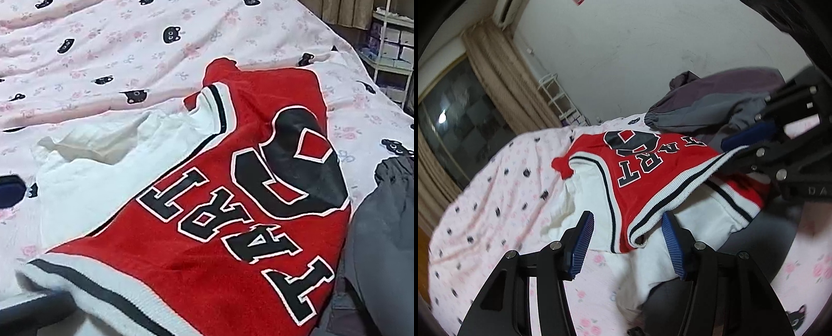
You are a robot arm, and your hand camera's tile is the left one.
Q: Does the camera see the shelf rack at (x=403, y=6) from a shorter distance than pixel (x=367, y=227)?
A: no
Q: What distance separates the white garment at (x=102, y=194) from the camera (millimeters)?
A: approximately 274 millimeters
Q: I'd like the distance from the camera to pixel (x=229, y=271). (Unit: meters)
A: approximately 0.14 meters
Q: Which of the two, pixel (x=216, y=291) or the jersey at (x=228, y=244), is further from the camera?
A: the jersey at (x=228, y=244)
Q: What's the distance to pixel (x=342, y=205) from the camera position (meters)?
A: approximately 0.21 meters
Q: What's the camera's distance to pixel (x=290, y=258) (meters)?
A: approximately 0.16 meters
